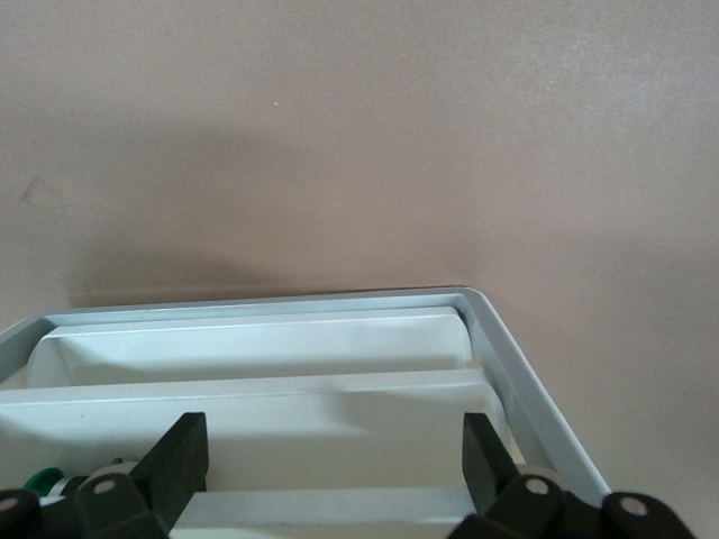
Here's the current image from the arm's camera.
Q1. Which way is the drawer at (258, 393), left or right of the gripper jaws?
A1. Left.

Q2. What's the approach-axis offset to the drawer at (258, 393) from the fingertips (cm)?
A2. 3.0 cm.

